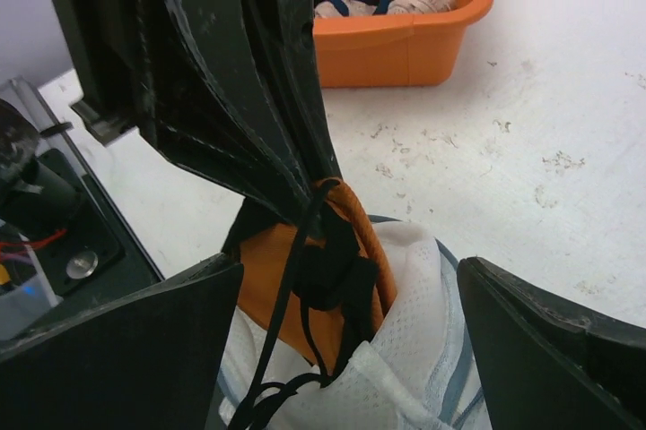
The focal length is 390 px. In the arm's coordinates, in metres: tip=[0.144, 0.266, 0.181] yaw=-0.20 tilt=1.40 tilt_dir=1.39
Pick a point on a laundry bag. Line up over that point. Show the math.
Laundry bag: at (406, 384)
Spot straight below the gripper: (351, 273)
Error right in the picture ≈ 0.020 m
Error up in the picture ≈ -0.042 m
Picture right, in the arm's axes = (cos(yaw), sin(yaw)) = (cos(-0.20), sin(-0.20)) = (0.980, -0.199)
Picture up, in the arm's axes = (-sin(yaw), cos(yaw)) = (0.199, 0.980)
Move = error right × picture right + error up × picture up = 0.020 × (0.980, -0.199) + (-0.042) × (0.199, 0.980) = (0.011, -0.045) m
Goal = tip + move = (0.144, 0.266) + (0.011, -0.045) = (0.155, 0.221) m
Length of the move = √(0.011² + (-0.045)²) = 0.046 m
Lined up to begin with (within 0.02 m)? 0.046 ≥ 0.02, so no
